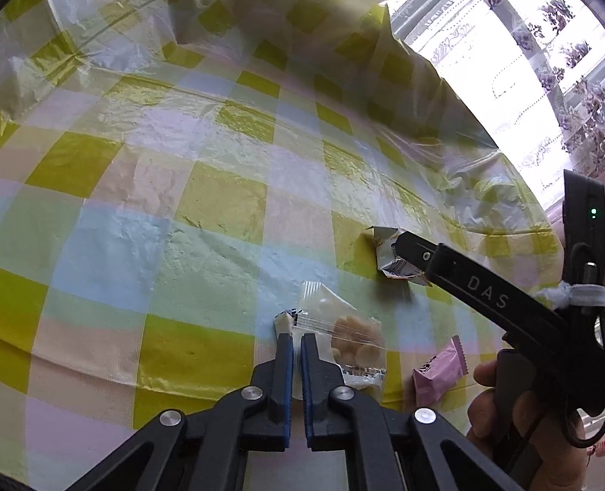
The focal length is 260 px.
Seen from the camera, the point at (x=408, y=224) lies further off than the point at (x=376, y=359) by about 14.0 centimeters.
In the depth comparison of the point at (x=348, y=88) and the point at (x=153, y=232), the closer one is the point at (x=153, y=232).
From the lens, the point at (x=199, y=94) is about 21.6 centimeters away.
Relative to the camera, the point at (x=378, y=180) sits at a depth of 30.0 centimeters.
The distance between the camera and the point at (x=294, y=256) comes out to 17.0 centimeters.
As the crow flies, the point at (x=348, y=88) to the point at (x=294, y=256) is 39.7 centimeters.
